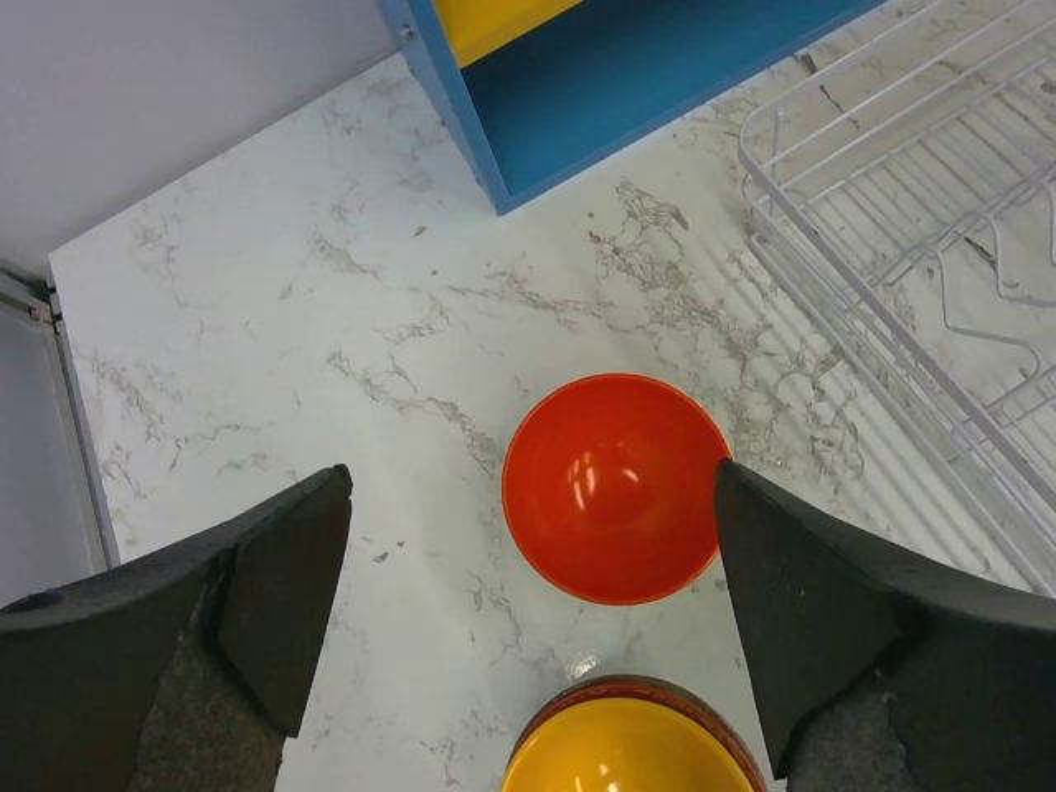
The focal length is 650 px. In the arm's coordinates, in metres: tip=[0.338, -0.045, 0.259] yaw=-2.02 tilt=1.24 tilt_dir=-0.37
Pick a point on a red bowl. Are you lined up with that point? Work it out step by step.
Red bowl: at (614, 457)
Spot straight below the gripper: (617, 563)
Offset right in the picture: about 0.000 m
Offset up in the picture: about 0.057 m
Picture right, in the arm's axes = (cos(yaw), sin(yaw)) = (cos(-2.02), sin(-2.02)) = (-0.434, -0.901)
Picture up, in the arm's axes = (-sin(yaw), cos(yaw)) = (0.901, -0.434)
Move = offset right * picture right + offset up * picture up = 0.000 * (-0.434, -0.901) + 0.057 * (0.901, -0.434) = (0.051, -0.025) m
Target = tip + move = (0.338, -0.045) + (0.051, -0.025) = (0.389, -0.070) m
Distance to move = sqrt(0.051^2 + (-0.025)^2) = 0.057 m
Lined up (within 0.02 m)? 0.057 >= 0.02, so no
